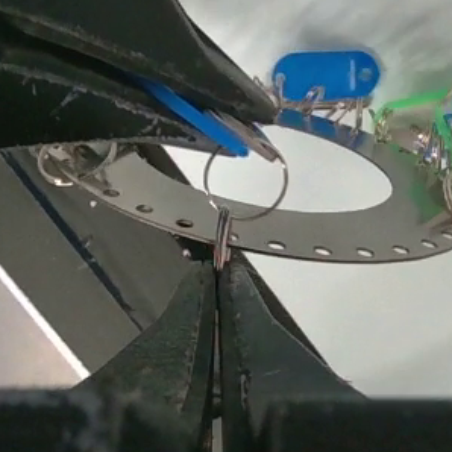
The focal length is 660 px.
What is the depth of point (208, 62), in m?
0.122
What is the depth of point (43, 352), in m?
0.439
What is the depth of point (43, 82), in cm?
9.4
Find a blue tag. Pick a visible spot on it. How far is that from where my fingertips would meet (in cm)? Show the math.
Where the fingertips would meet: at (219, 270), depth ≈ 14.9 cm
Blue tag: at (339, 72), depth ≈ 29.5 cm
Ahead = object depth - fingertip depth = 29.5 - 14.9 = 14.6 cm
Right of the fingertips ≈ 5.3 cm
Down from the fingertips ≈ -7.3 cm
Straight-line distance = sqrt(ahead^2 + right^2 + down^2) = sqrt(14.6^2 + 5.3^2 + (-7.3)^2) = 17.2 cm
